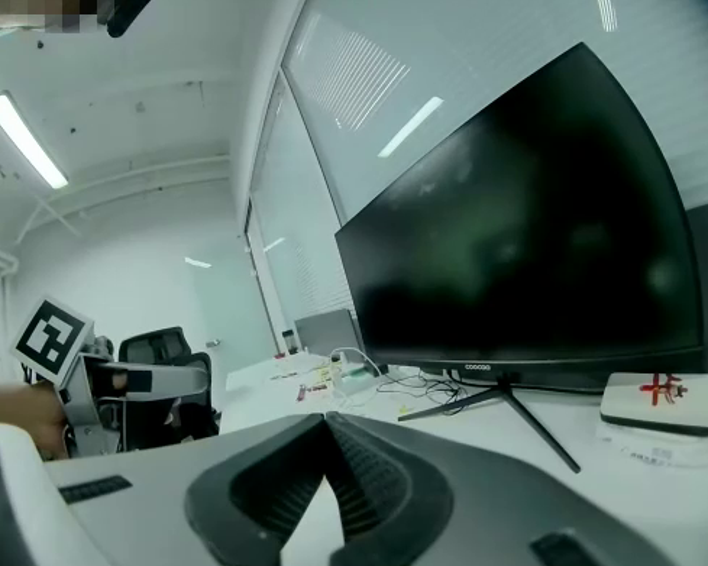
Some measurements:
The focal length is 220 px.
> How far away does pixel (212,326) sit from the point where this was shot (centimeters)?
The range from the camera to pixel (212,326) is 240.6cm.
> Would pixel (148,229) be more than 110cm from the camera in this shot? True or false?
True.
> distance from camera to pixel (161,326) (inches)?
Pixel (161,326) lies at roughly 83.1in from the camera.
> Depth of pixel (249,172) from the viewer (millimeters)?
Pixel (249,172) has a depth from the camera of 1768mm.
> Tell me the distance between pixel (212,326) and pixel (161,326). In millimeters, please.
The estimated distance from pixel (161,326) to pixel (212,326) is 687mm.
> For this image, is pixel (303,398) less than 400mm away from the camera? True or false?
False.
